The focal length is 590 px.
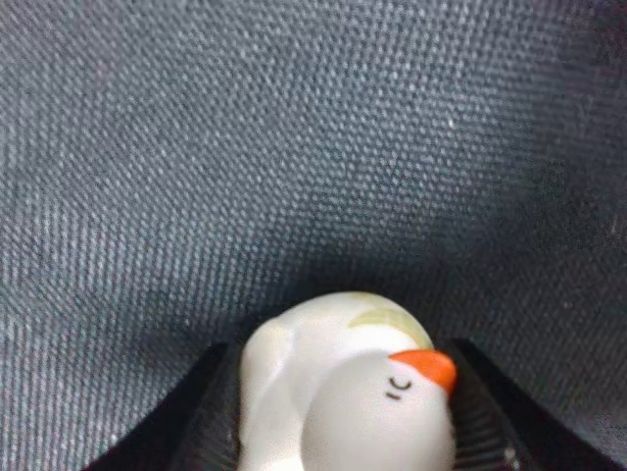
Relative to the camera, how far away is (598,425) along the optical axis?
0.143 meters

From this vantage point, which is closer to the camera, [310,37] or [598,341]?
[310,37]

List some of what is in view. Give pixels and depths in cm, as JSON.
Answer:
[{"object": "white duck toy", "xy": [343, 392], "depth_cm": 9.9}]

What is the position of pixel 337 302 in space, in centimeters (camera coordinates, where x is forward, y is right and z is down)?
(11.4, 0.4, 1.2)

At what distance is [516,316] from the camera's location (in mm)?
132

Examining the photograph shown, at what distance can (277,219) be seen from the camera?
123 mm

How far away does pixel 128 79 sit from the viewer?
112 mm

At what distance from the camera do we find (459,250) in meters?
0.126

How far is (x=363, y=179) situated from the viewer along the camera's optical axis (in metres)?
0.120

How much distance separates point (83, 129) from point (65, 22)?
19 millimetres

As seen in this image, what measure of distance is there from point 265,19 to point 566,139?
0.063m

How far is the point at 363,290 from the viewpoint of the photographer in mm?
129

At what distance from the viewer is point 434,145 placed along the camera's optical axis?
11.8 centimetres

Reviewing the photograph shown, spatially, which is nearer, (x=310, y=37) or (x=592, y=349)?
(x=310, y=37)

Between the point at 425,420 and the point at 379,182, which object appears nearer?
the point at 425,420

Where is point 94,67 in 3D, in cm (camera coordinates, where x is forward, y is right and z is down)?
(11.1, -4.2, -3.2)

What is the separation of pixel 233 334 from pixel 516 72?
7.9 cm

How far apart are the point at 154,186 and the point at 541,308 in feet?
0.284
